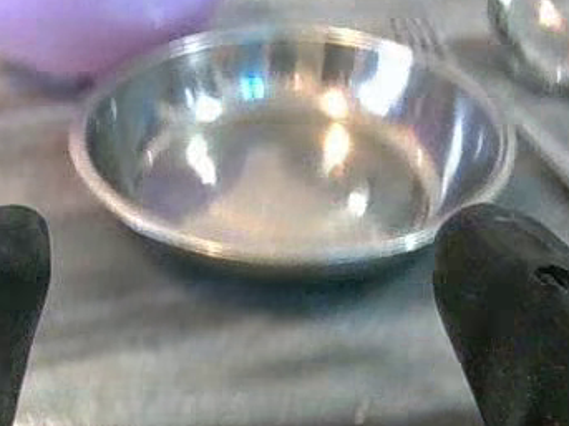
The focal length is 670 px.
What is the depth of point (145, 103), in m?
0.256
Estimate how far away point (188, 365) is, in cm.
18.3
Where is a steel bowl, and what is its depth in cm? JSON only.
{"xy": [294, 146], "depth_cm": 25.2}
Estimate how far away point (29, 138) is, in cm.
27.5
